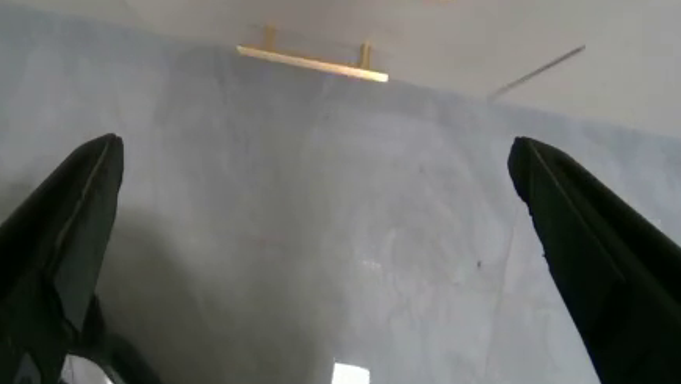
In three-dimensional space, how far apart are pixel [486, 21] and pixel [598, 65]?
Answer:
Roughly 11.9cm
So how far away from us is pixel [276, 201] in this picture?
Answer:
Roughly 68.4cm
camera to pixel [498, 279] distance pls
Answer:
Roughly 71.4cm
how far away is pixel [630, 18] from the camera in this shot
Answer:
Roughly 35.0cm
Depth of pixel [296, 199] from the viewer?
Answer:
Roughly 68.7cm
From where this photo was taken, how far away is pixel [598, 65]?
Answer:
Roughly 44.4cm
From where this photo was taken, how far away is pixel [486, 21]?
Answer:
Roughly 39.1cm
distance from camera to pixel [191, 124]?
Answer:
Roughly 67.2cm
